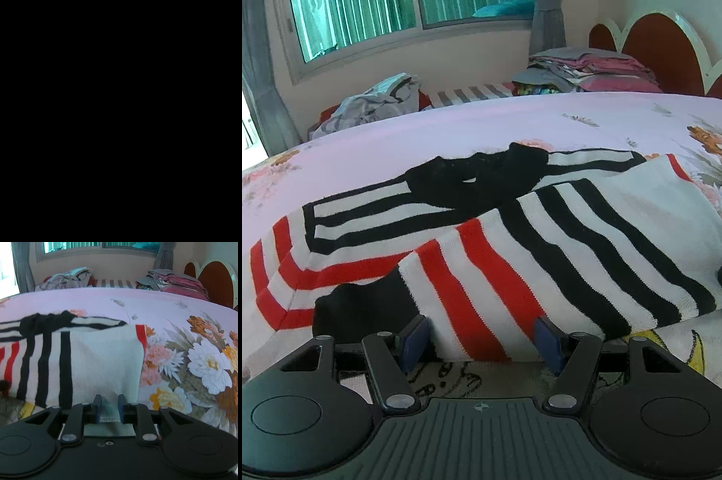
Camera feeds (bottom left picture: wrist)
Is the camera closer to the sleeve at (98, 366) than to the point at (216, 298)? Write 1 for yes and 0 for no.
1

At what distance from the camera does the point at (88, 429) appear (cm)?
Maybe 13.1 centimeters.

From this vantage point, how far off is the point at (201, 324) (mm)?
340 millimeters from the camera.

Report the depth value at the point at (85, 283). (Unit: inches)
Close to 47.1 inches.

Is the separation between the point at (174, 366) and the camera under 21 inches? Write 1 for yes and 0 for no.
1

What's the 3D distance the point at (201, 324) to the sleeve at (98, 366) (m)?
Approximately 0.332 meters.

